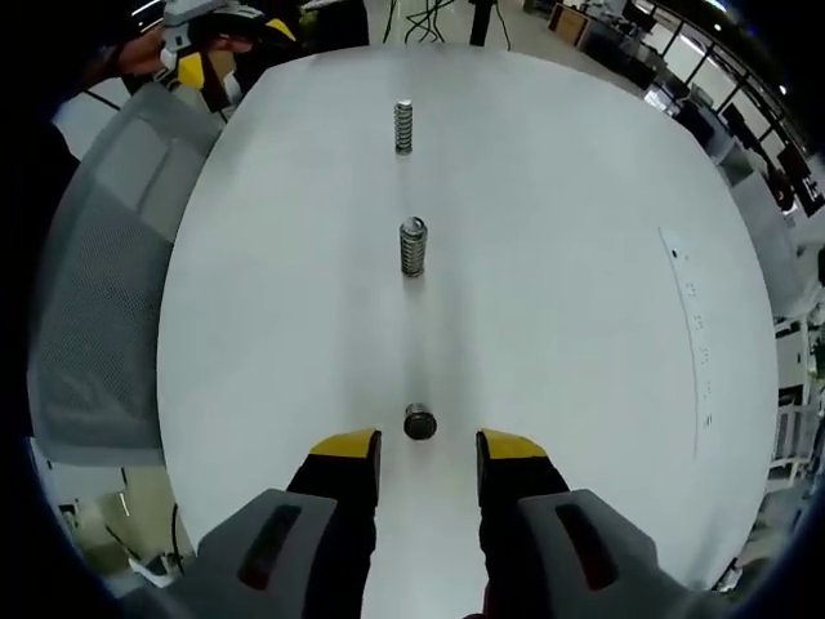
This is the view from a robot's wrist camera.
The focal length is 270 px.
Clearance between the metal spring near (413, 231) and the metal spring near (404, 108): 11.8cm
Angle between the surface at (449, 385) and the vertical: 90 deg
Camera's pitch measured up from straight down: 16 deg
